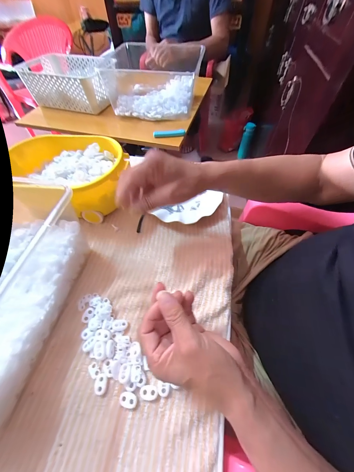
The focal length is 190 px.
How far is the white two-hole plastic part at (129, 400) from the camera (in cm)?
24.1
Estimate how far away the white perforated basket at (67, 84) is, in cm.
70.2
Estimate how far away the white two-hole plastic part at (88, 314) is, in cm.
29.4
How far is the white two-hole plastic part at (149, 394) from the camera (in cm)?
24.4
